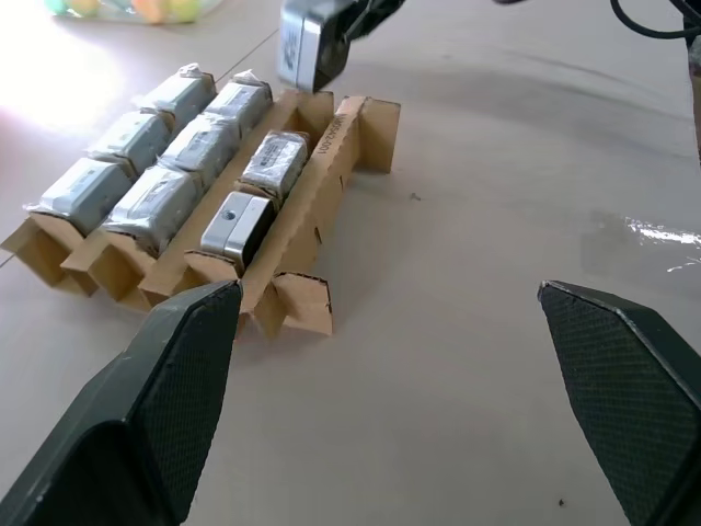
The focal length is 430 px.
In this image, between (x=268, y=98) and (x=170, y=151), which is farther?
(x=268, y=98)

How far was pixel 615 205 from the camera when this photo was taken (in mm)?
269

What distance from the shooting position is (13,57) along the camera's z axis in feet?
1.275

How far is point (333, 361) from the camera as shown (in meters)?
0.203

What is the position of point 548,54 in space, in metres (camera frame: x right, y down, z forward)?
(0.182, -0.195, 0.393)

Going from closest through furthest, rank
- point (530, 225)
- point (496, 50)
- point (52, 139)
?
point (530, 225), point (52, 139), point (496, 50)

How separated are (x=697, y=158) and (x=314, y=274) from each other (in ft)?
0.927

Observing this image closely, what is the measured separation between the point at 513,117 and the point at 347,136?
0.491ft

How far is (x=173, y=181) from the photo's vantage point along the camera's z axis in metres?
0.220

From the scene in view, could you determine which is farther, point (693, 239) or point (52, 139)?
point (52, 139)

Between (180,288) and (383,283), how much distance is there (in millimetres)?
103

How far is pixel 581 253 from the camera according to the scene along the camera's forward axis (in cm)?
24.5

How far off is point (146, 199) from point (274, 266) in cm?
7.4

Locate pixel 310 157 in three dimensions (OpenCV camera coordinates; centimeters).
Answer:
(-2.4, -6.4, 25.4)

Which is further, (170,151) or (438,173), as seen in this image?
(438,173)

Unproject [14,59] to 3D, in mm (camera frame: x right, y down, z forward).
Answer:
(-305, -187, 386)

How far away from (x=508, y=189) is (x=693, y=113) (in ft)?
0.609

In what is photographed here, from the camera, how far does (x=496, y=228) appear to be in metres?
0.260

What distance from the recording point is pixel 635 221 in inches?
10.20

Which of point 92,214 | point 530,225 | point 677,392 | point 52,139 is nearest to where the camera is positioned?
point 677,392

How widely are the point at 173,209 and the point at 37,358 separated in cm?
9.4

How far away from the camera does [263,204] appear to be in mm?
215

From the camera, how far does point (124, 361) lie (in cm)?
6.5
